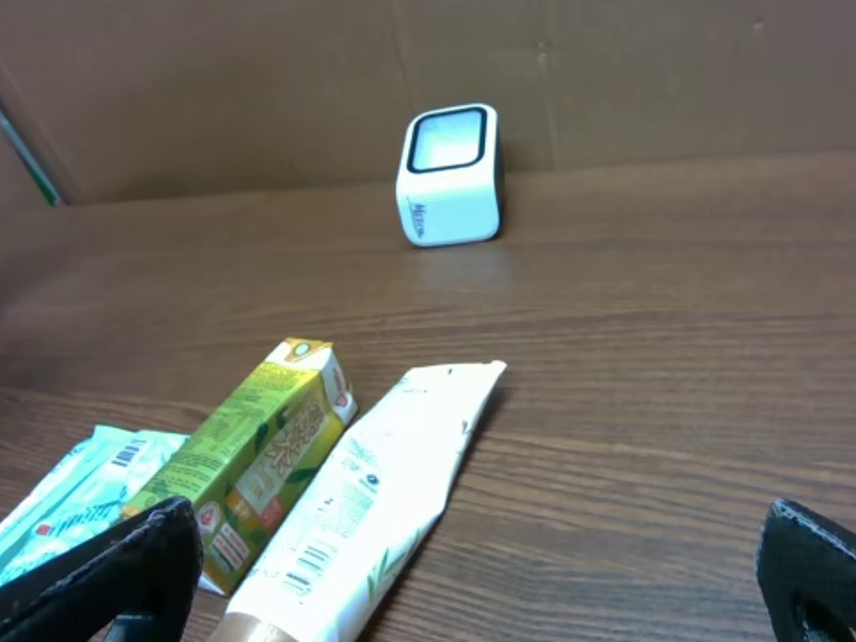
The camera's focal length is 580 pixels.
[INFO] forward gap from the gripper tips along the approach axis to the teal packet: 6.7 in.
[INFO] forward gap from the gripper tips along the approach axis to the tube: 5.4 in.
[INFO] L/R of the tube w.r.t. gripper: Left.
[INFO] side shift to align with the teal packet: Left by 9.0 in.
